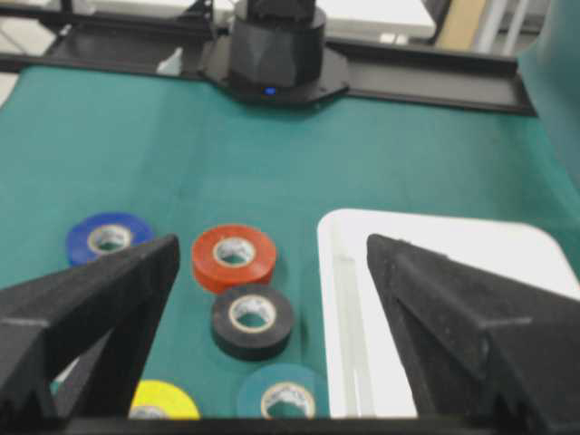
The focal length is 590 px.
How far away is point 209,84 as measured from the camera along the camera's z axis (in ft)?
2.416

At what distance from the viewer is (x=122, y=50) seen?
782 mm

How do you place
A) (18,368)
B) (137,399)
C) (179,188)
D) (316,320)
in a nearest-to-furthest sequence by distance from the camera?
(18,368) < (137,399) < (316,320) < (179,188)

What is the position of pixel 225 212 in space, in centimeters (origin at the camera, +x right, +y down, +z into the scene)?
(-5.7, -1.2, 55.7)

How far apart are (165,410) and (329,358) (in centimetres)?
11.3

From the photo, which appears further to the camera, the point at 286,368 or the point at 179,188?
the point at 179,188

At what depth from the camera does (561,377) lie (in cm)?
7.8

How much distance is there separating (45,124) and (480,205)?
46.9 cm

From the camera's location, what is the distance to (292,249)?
52.9cm

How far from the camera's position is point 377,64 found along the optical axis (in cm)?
80.5

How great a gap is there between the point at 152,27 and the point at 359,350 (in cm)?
58.2

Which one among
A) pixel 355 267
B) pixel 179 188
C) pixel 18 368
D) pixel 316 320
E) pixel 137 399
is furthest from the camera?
pixel 179 188

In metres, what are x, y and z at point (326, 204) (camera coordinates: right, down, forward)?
(0.041, -0.021, 0.583)

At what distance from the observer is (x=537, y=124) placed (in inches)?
29.73

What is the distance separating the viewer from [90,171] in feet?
1.907

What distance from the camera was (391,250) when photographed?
135 mm

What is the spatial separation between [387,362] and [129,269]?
0.359 metres

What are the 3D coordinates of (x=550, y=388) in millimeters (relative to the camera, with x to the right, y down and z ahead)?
(35, 22, 78)

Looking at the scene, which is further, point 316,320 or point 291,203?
point 291,203

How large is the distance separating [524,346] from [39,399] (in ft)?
0.226

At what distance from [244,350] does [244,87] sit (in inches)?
14.32

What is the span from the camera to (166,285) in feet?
0.473

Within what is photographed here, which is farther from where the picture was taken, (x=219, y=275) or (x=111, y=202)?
(x=111, y=202)
